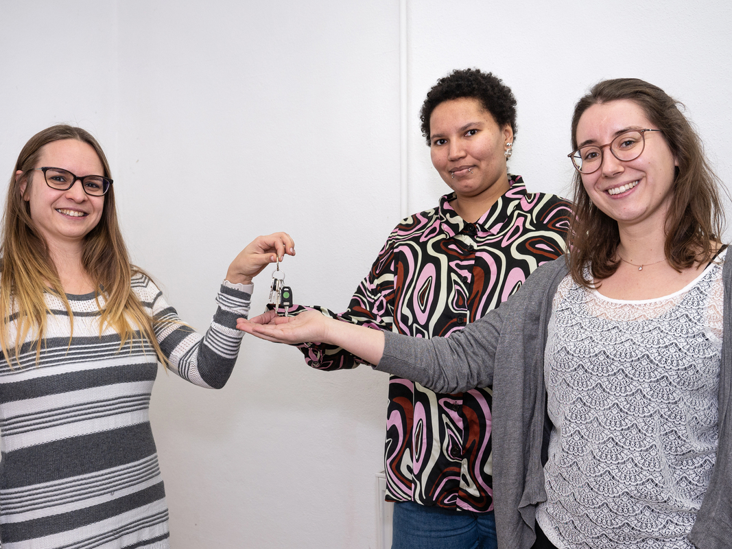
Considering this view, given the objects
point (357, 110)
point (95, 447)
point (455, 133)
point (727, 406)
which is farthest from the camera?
point (357, 110)

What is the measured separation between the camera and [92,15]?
2771mm

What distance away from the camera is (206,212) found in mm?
2702

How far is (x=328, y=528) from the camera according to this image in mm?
2447

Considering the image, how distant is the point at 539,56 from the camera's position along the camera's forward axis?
2085 millimetres

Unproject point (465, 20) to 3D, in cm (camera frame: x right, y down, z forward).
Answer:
(38, -96, 217)

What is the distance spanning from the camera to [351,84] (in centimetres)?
237

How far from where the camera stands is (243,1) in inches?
102

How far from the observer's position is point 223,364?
1.63 meters

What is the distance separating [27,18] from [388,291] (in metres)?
2.08

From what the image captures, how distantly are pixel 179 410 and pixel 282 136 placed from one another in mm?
1382

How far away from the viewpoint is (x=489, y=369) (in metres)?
1.42

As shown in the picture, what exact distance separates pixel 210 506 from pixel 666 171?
7.91 ft

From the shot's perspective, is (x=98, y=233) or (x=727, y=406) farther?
(x=98, y=233)

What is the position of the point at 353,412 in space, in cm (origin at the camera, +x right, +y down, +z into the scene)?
(-5, 57, 239)

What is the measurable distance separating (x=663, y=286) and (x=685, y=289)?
46 mm

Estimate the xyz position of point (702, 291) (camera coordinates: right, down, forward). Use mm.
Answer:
(631, 31, 1074)

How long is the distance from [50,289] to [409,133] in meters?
1.39

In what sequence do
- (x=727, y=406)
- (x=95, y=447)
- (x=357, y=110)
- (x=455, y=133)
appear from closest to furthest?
(x=727, y=406) → (x=95, y=447) → (x=455, y=133) → (x=357, y=110)

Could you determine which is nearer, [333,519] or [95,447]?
[95,447]

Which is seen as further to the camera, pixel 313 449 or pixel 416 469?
pixel 313 449

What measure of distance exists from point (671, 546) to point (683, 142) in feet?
2.54

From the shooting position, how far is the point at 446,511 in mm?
1600
